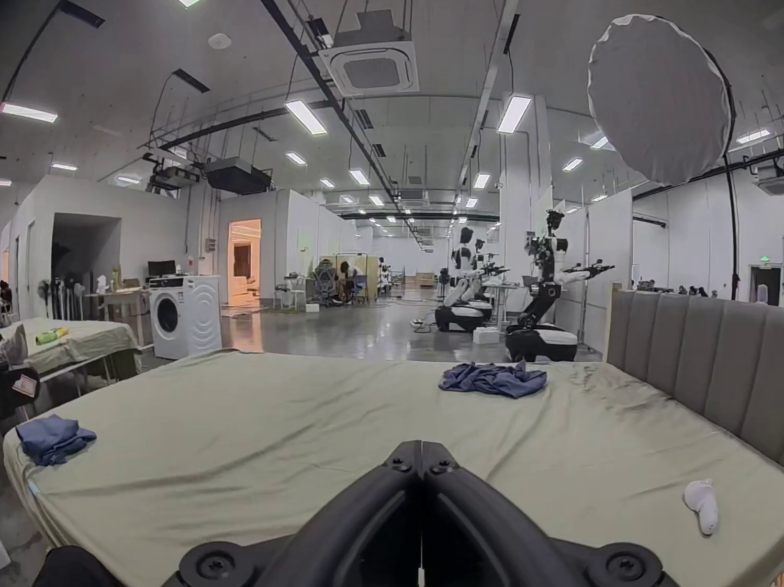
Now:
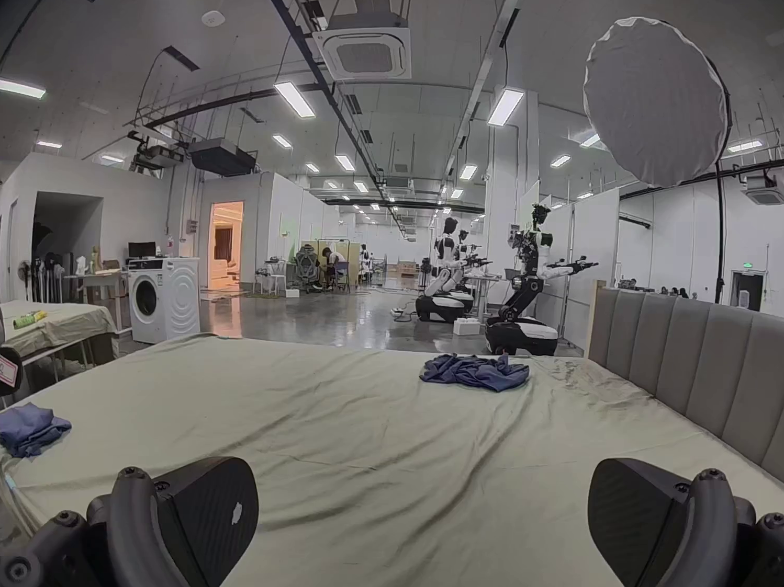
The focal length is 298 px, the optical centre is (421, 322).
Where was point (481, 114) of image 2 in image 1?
[491, 122]
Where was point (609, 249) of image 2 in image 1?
[625, 250]
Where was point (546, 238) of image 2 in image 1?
[561, 243]
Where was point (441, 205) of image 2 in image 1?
[456, 215]
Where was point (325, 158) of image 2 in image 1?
[339, 173]
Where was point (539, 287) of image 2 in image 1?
[557, 293]
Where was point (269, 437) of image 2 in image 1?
[291, 446]
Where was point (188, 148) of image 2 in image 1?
[203, 168]
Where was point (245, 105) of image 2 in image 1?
[257, 124]
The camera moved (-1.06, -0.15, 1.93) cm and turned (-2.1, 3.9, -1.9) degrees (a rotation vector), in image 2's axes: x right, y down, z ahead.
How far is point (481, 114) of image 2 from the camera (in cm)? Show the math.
In image 1: (491, 122)
Lens distortion: too large to triangulate
Estimated depth ≈ 594.5 cm
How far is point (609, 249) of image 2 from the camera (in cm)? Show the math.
In image 1: (625, 250)
Lens distortion: too large to triangulate
Estimated depth ≈ 246.5 cm
